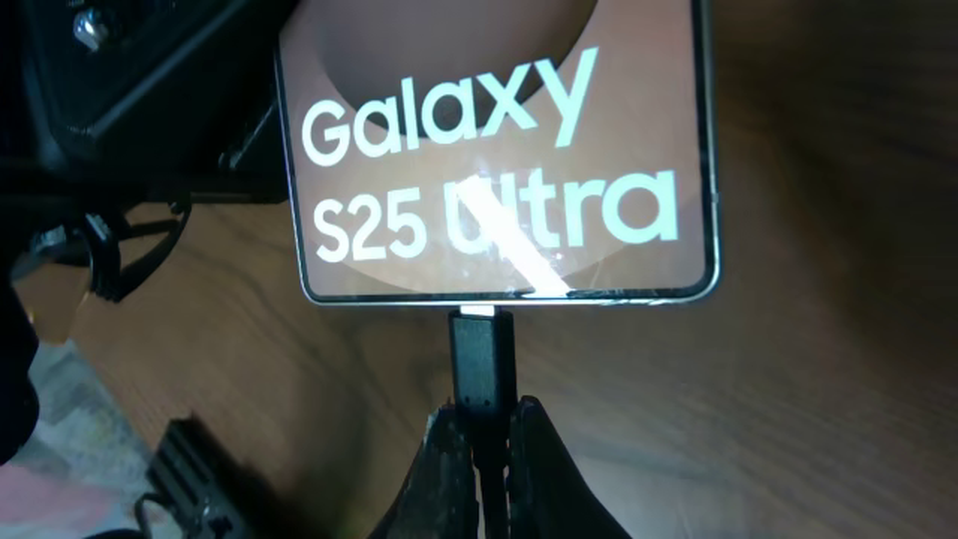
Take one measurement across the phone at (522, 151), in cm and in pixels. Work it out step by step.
Actual size ≈ 7.4 cm
Edges: (286, 151), (713, 151)
Apparent size = 713 - 286 = 427 px
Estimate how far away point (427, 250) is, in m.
0.084
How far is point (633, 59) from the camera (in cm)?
6.9
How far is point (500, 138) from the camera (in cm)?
7.7
